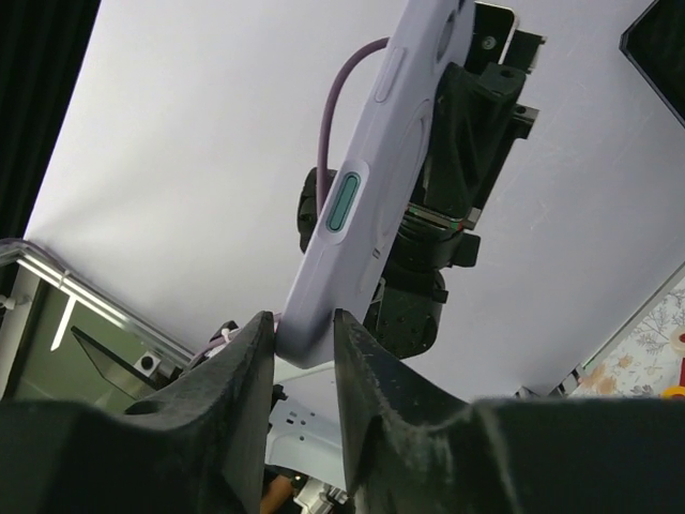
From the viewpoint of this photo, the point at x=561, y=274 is 28.1in away.
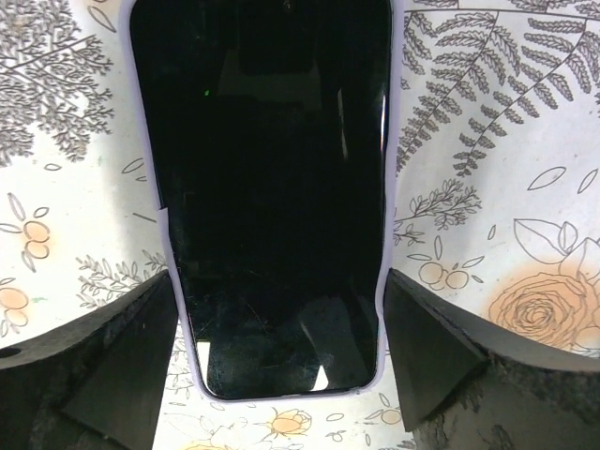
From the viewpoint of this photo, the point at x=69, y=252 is 6.0in away.
